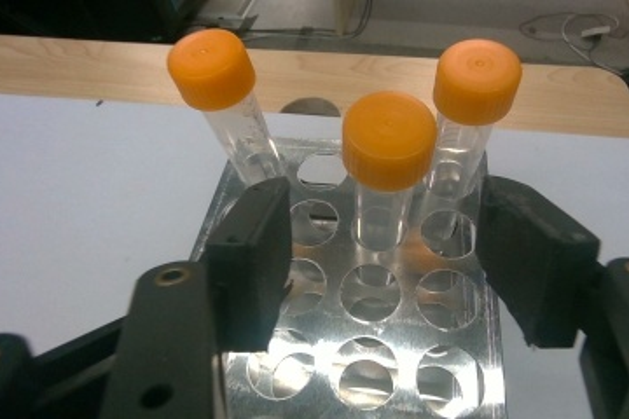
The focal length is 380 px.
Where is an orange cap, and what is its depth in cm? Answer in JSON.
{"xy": [210, 65], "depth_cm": 9.5}
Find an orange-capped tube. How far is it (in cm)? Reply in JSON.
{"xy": [479, 68], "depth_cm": 9.3}
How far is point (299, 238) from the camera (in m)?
0.126
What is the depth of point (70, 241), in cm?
21.6
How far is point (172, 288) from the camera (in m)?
0.066
